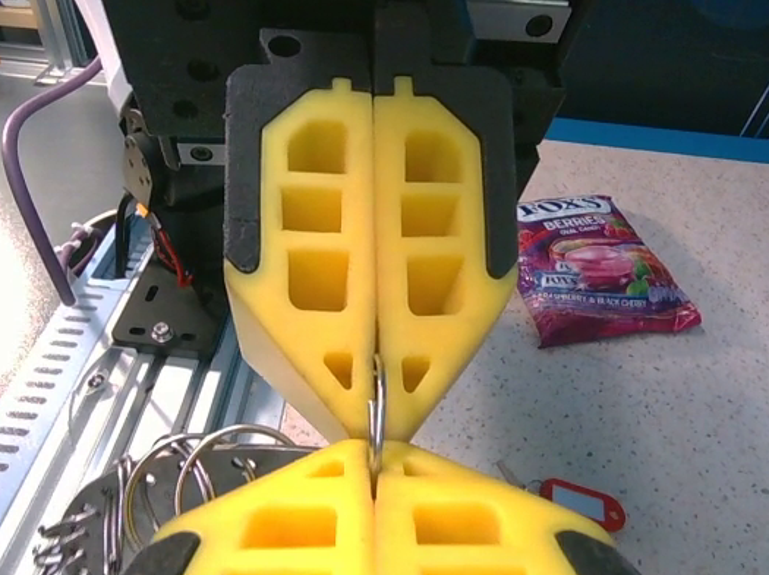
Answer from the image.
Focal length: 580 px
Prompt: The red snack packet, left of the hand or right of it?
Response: Right.

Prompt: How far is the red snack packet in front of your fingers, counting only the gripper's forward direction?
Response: About 30.6 cm.

